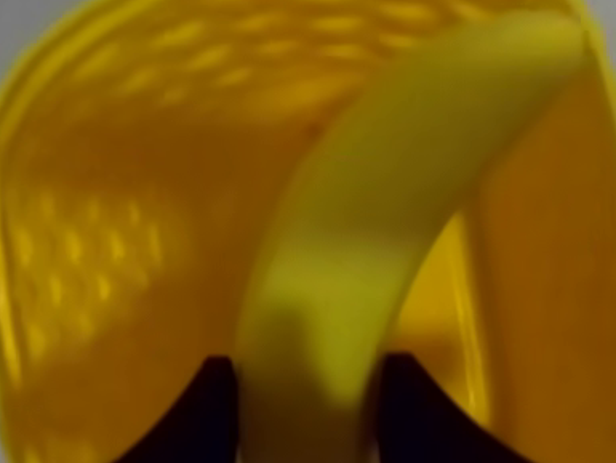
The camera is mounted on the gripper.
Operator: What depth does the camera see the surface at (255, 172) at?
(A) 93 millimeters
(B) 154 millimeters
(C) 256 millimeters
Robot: C
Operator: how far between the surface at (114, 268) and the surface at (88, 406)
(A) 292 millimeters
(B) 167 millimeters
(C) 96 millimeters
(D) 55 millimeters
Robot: D
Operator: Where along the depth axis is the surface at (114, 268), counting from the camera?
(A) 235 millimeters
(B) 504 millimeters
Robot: A
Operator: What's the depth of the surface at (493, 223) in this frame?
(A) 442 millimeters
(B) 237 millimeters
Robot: B
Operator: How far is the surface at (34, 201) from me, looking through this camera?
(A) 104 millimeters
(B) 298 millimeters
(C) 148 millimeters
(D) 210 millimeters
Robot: D
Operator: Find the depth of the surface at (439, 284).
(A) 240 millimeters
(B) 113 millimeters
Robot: A
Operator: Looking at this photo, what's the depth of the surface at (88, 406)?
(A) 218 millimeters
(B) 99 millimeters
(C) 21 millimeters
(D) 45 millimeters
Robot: A
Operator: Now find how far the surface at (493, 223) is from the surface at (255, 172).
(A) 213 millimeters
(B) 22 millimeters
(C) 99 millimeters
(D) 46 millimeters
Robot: C
